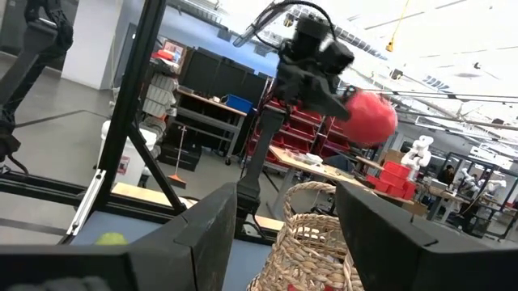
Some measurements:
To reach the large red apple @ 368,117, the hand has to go right.
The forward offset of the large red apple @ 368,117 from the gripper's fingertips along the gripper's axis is 27.6cm.
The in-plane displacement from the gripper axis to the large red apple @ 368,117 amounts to 14.7cm to the right and 3.8cm down.
